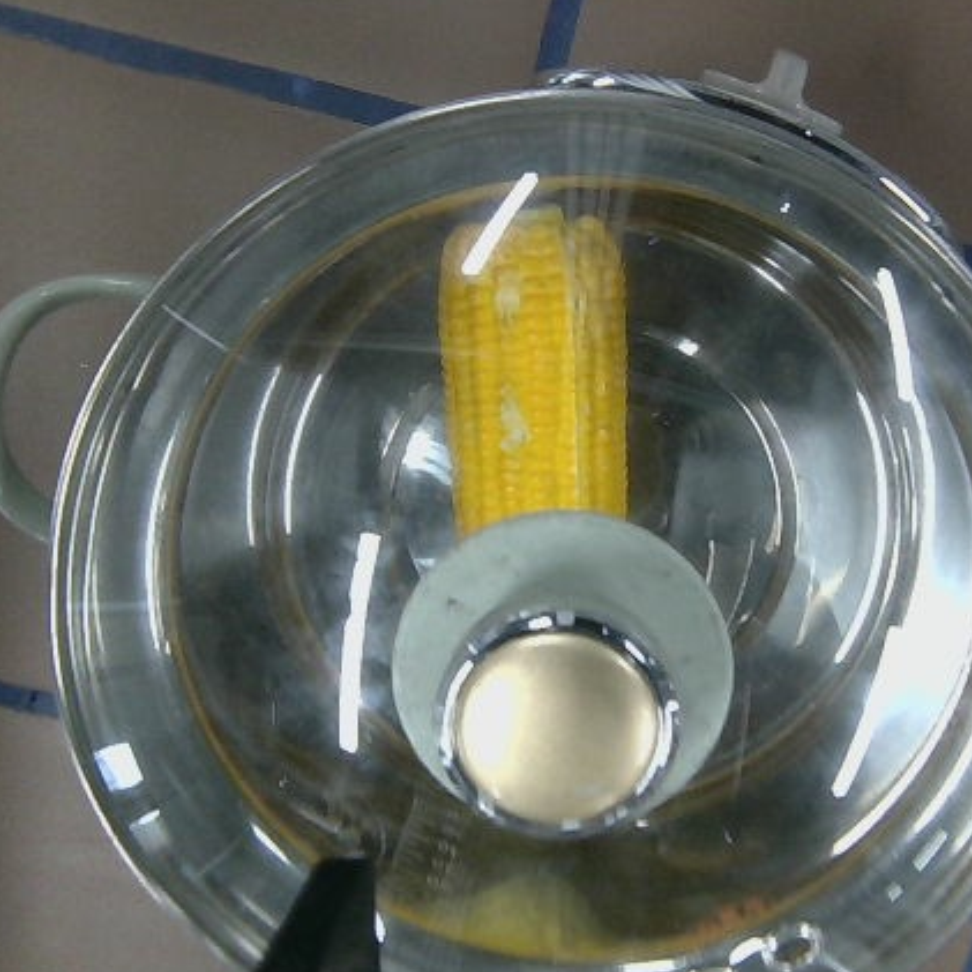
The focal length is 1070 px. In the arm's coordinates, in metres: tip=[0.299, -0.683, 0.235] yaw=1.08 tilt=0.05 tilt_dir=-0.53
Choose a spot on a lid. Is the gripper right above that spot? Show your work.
Lid: at (707, 739)
Going straight down, the gripper lands at: (681, 764)
Gap right in the picture ≈ 0.007 m
Gap up in the picture ≈ -0.004 m
Picture right, in the arm's axes = (cos(yaw), sin(yaw)) = (cos(1.08), sin(1.08)) = (0.471, 0.882)
Picture up, in the arm's axes = (-sin(yaw), cos(yaw)) = (-0.882, 0.471)
Move = gap right × picture right + gap up × picture up = 0.007 × (0.471, 0.882) + (-0.004) × (-0.882, 0.471) = (0.007, 0.004) m
Target = tip + move = (0.299, -0.683) + (0.007, 0.004) = (0.306, -0.679) m
Distance to move = √(0.007² + 0.004²) = 0.008 m
Lined up (within 0.02 m)? 0.008 < 0.02, so yes
